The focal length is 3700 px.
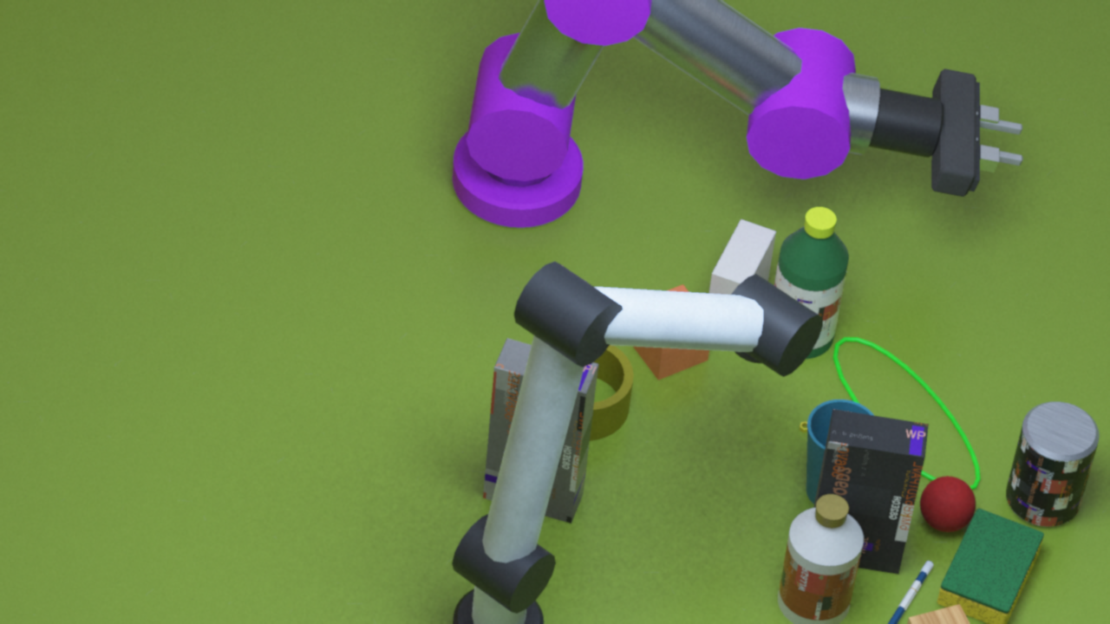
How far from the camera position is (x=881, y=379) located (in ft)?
12.192

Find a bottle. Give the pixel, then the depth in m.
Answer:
(820,563), 3.428 m

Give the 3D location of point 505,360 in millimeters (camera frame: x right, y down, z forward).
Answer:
(-46, 46, 3439)

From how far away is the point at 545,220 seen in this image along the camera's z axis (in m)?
3.816

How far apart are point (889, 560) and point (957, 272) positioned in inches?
16.03

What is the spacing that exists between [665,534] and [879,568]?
20.8 centimetres

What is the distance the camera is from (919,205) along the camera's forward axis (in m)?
3.879

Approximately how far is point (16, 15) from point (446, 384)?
2.242ft

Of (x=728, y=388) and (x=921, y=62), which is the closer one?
(x=728, y=388)

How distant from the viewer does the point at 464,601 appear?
345.4 cm

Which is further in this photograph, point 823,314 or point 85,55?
point 85,55

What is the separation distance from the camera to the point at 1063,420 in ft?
11.649

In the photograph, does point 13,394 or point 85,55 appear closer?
point 13,394

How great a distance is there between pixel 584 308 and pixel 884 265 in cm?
73.5

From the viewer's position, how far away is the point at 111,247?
3.764 meters

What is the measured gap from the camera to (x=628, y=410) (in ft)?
11.981

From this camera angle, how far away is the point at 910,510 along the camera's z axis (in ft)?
11.413

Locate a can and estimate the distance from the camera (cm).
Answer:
(1052,464), 352.8 cm

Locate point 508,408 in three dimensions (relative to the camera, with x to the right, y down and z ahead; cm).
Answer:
(-4.4, 9.1, 347.1)
